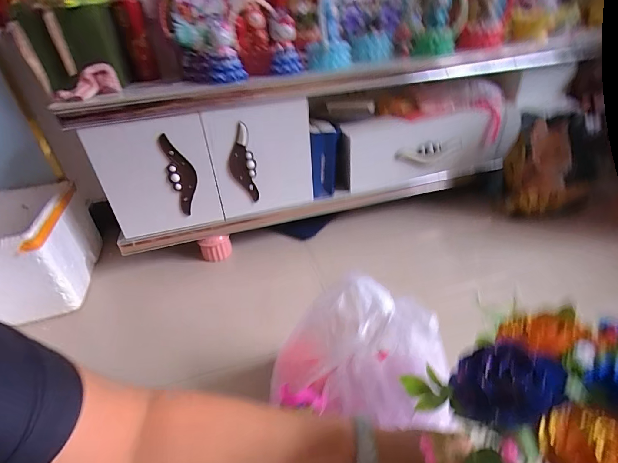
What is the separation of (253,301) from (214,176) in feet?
1.359

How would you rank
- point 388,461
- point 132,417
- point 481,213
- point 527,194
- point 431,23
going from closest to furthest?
point 132,417 → point 388,461 → point 431,23 → point 527,194 → point 481,213

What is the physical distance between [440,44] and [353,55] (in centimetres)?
21.5

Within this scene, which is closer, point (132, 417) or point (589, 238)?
point (132, 417)

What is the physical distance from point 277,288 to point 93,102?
67.3 cm

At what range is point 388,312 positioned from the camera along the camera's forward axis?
1.438ft

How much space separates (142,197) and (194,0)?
1.536 ft

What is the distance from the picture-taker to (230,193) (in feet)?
2.909

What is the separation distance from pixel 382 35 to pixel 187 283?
2.909ft

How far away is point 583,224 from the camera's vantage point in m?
1.019

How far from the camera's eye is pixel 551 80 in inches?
38.69

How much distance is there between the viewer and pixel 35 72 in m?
0.725

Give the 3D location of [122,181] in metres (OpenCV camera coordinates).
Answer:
(-0.447, -0.120, 0.787)

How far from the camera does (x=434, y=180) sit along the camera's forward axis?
1.045 metres

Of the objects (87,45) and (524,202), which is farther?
(524,202)

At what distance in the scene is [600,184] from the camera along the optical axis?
38.59 inches

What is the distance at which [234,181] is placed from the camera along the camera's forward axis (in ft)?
2.860

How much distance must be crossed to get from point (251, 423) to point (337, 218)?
785mm

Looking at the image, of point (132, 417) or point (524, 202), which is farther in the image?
point (524, 202)

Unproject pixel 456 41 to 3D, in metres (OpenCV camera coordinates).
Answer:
(0.378, -0.487, 0.868)

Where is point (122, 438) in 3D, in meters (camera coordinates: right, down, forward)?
(-0.137, 0.152, 0.237)

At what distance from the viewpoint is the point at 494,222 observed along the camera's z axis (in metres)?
1.096

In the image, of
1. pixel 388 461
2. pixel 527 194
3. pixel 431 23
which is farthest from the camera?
pixel 527 194
